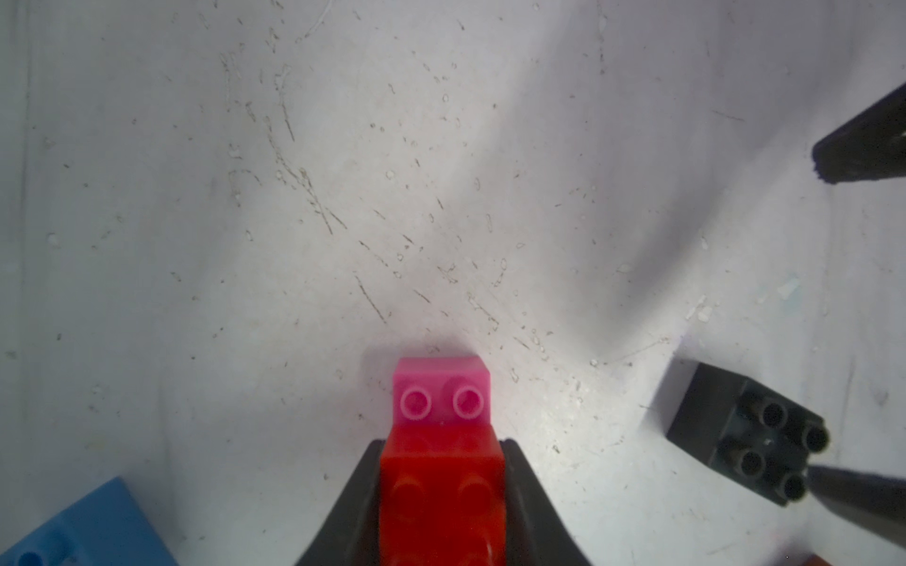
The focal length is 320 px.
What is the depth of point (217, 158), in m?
0.118
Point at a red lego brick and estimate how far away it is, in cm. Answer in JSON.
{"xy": [441, 464], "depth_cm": 7.8}
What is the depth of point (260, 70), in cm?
11.9
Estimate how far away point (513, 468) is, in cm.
7.9
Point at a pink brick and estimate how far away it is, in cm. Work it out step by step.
Location: (441, 387)
Opposite edges: (393, 391), (489, 390)
Size in pixels = √((489 - 393)² + (391 - 390)²) = 96 px
Actual size ≈ 3.0 cm
Distance = focal length × actual size / size in pixels = 320 × 3.0 / 96 = 10.0 cm
